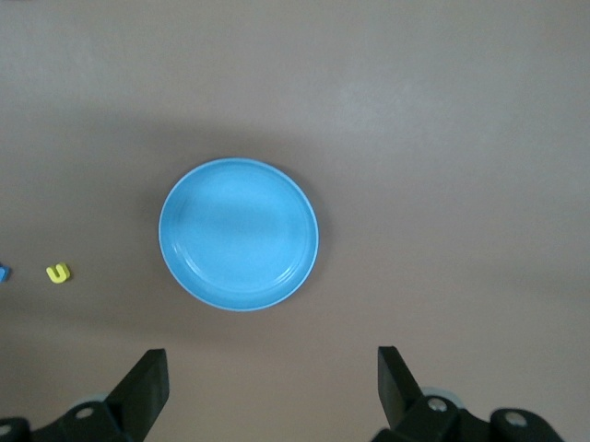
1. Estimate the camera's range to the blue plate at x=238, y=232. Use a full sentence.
The blue plate at x=238, y=232 has a depth from the camera of 45.9 centimeters.
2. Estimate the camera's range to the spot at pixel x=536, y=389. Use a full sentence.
The spot at pixel x=536, y=389 has a depth from the camera of 51.6 centimeters.
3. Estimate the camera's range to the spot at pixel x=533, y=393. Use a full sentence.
The spot at pixel x=533, y=393 has a depth from the camera of 51.8 centimeters.
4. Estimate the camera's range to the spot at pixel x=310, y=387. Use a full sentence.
The spot at pixel x=310, y=387 has a depth from the camera of 52.3 centimeters.
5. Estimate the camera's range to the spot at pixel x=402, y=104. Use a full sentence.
The spot at pixel x=402, y=104 has a depth from the camera of 41.8 centimeters.
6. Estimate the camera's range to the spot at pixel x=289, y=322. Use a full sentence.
The spot at pixel x=289, y=322 has a depth from the camera of 49.6 centimeters.
